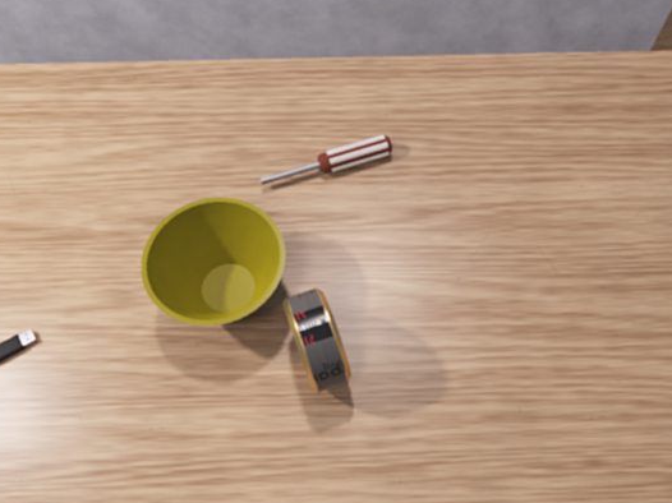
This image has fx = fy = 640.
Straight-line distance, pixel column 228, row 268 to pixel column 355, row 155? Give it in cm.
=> 17.2
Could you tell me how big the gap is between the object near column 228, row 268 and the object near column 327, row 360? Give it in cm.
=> 1.2
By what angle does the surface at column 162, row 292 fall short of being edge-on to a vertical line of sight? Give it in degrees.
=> 25
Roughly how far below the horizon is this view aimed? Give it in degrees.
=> 62
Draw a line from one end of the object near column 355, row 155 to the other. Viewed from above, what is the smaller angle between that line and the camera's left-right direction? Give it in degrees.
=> 18
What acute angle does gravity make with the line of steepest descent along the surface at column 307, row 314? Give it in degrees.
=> 79
